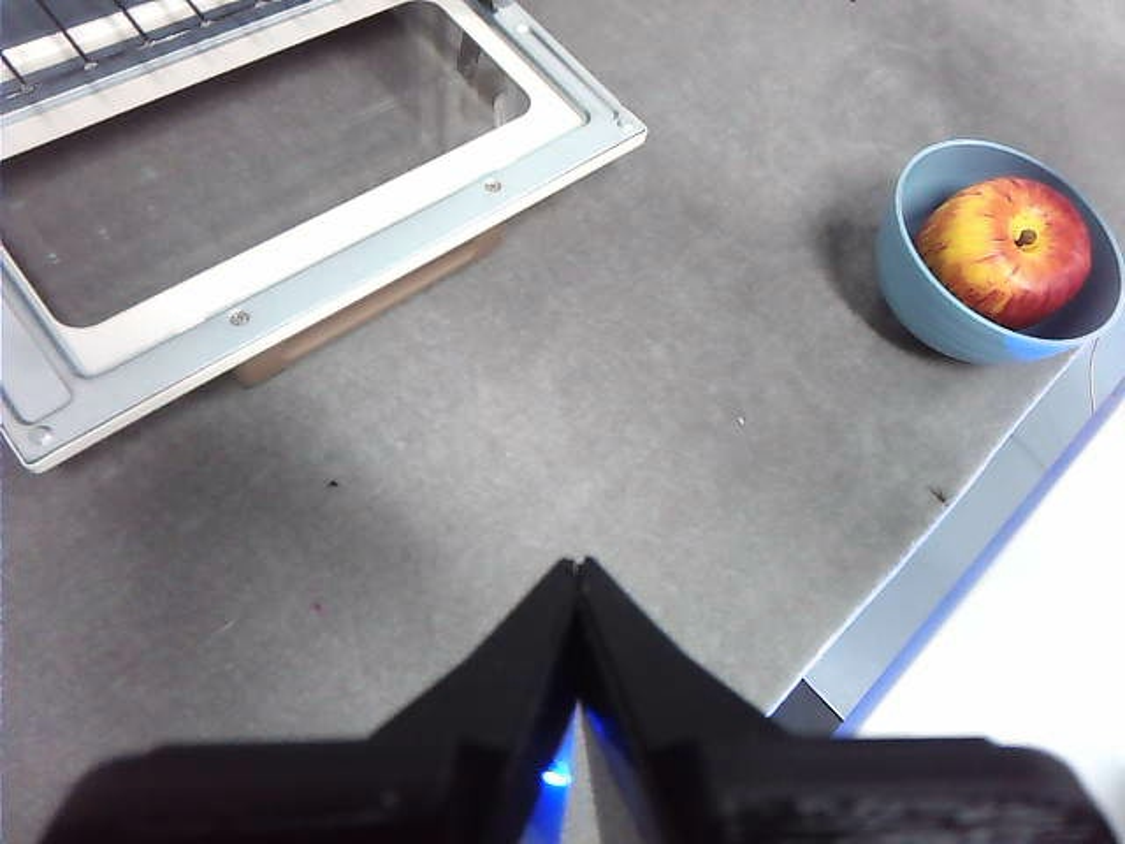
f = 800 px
(1) Please check if the apple located at column 1006, row 241's width goes beyond 34 millimetres. (yes/no)
Solution: yes
(2) What distance is there between the apple located at column 1006, row 241 and the blue bowl located at column 951, row 166?
Solution: 56 millimetres
(3) How far from the camera would you say the apple located at column 1006, row 241 is?
Solution: 380 millimetres
